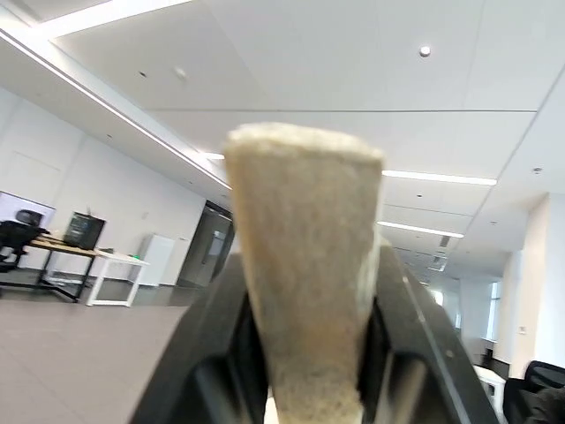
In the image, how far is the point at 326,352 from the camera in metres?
0.061

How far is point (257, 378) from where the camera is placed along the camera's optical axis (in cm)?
6.1

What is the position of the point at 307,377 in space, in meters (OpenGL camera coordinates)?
(0.005, -0.036, -0.064)

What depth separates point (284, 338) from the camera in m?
0.061

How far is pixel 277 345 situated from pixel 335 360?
1.4 centimetres

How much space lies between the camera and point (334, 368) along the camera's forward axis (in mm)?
63

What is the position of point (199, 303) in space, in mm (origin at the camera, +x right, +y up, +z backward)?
(-20, -18, -61)

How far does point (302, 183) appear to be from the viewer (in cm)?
5.1

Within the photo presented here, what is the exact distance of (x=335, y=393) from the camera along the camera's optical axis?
0.215 ft

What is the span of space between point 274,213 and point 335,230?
1.3cm

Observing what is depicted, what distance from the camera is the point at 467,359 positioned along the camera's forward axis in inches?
1.94

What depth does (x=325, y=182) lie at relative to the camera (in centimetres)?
5.1

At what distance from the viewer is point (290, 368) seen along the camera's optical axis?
2.49 inches

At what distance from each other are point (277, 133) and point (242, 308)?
1.47 inches

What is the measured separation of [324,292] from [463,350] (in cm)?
2.8

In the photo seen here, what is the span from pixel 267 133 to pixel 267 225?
1.8cm

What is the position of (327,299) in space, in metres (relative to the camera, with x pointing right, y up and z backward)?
(0.009, -0.016, -0.058)
